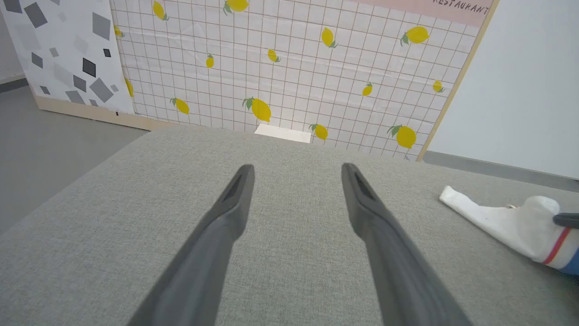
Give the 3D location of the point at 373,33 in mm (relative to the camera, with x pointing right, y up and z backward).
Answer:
(256, 396, -675)

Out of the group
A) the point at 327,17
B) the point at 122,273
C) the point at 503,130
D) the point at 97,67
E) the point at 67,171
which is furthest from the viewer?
the point at 503,130

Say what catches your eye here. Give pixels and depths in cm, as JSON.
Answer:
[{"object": "white sleeve", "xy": [495, 217], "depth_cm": 27.6}, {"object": "lemon-patterned panel", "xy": [289, 68], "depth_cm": 76.3}]

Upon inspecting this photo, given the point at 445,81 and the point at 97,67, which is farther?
the point at 97,67

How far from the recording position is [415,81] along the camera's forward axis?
0.73m

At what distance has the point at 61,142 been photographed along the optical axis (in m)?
0.86

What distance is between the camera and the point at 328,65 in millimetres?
743

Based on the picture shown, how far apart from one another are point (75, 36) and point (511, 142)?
1852 millimetres

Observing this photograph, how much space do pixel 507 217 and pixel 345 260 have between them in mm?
234

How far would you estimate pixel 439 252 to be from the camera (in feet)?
0.74

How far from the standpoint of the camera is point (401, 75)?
0.73 m

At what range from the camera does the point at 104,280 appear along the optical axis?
17.7 centimetres

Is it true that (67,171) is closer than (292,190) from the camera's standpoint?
No

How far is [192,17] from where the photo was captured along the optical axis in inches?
28.09

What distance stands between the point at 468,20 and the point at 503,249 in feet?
2.30

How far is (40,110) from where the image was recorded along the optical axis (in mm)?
1012

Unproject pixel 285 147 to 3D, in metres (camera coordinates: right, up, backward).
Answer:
(-0.007, 0.027, -0.370)

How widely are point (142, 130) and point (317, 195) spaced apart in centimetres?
100.5
